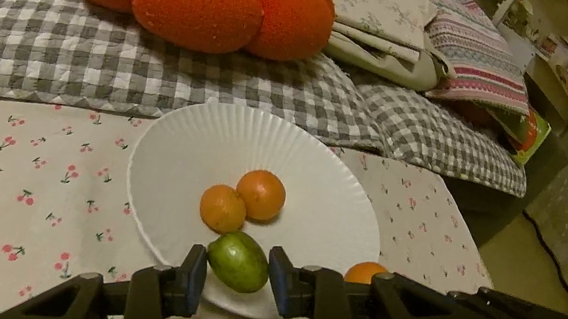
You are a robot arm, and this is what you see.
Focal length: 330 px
**Question:** the spot where the green fruit at pixel <238, 261> is: what camera-relative move (left/right, up/down, forward/back) gets the white ribbed plate at pixel <198, 143> there? Give it in millimeters. Count right and down and forward as positive. Return JSON.
**Answer:** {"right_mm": 35, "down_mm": 68, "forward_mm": -139}

**Question:** Is the green fruit at pixel <238, 261> too broad to fit between fingers with a 10 mm opening? Return JSON.
**Answer:** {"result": true}

